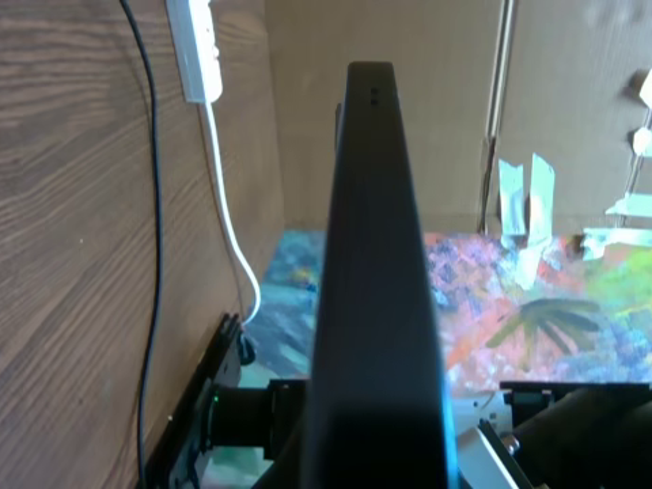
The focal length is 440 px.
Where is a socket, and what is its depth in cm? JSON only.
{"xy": [190, 19], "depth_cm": 43.5}
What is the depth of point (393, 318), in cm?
6.1
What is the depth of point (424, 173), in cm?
94.2
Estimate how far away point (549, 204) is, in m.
0.972
